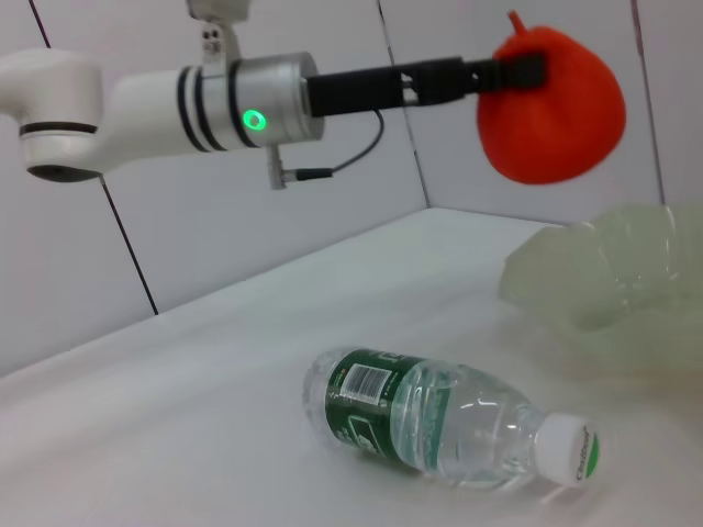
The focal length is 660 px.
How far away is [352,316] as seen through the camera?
0.637 meters

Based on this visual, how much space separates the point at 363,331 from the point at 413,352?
0.080m

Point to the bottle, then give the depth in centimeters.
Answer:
(450, 417), 34.3 centimeters

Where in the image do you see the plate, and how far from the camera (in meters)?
(599, 276), 0.514 meters

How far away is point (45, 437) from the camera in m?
0.568

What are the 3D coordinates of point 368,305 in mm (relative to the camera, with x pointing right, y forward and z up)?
(9, 651, -40)

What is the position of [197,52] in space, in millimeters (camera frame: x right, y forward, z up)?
(-192, 797, 254)

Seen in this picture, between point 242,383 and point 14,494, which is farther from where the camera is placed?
point 242,383

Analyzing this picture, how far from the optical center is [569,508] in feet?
1.051

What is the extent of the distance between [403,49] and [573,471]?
670 mm

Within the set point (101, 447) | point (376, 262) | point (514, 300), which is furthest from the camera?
point (376, 262)

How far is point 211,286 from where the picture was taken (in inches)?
33.96

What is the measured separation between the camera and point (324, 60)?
0.859m

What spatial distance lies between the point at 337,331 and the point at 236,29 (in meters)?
0.418

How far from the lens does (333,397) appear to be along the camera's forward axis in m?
0.391

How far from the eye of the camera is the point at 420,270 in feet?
2.325

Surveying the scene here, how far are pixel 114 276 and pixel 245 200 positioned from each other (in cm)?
18.4

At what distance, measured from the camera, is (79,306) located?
80.1 cm

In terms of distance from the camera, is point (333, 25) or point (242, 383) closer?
point (242, 383)
